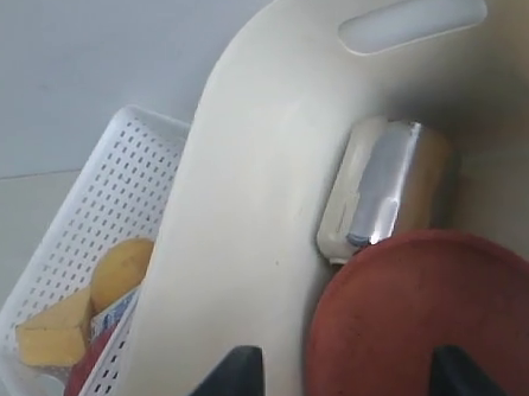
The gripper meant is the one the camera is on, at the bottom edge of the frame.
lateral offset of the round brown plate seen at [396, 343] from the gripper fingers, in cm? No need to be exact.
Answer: 3 cm right.
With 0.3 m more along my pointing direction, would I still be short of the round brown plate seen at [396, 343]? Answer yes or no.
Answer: No.
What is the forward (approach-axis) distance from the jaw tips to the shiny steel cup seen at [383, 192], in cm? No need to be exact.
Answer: Around 19 cm.
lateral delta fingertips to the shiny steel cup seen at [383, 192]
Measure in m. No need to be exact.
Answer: 0.02 m right.
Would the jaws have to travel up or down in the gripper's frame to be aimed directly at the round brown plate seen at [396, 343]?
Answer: Down.
